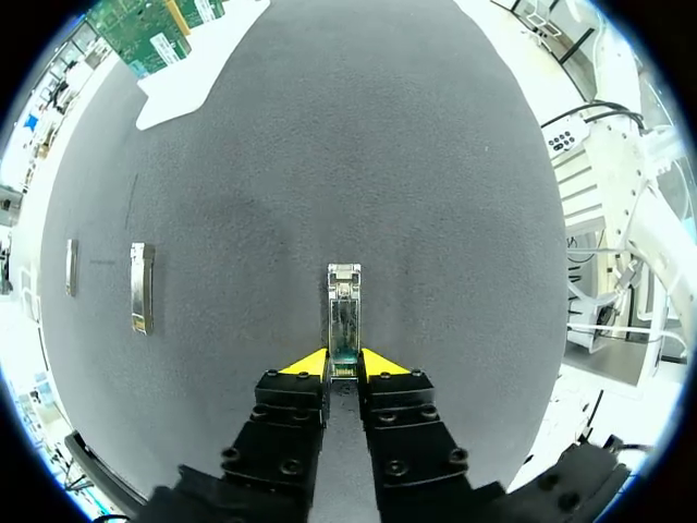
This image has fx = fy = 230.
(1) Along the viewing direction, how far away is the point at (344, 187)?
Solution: 113 millimeters
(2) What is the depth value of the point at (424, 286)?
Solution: 110 millimeters
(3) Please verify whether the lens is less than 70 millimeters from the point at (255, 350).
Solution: no
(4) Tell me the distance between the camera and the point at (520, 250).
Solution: 115 millimeters
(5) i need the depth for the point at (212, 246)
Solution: 107 millimeters
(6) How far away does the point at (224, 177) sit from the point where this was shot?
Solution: 110 millimeters
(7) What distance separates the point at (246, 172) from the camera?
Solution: 111 millimeters
